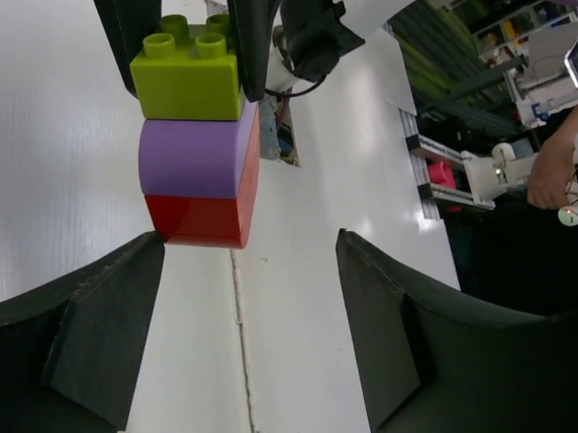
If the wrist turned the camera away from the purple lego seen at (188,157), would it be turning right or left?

Right.

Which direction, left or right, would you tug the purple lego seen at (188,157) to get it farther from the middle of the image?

Left.

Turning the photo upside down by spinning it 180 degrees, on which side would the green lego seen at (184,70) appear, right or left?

Right.

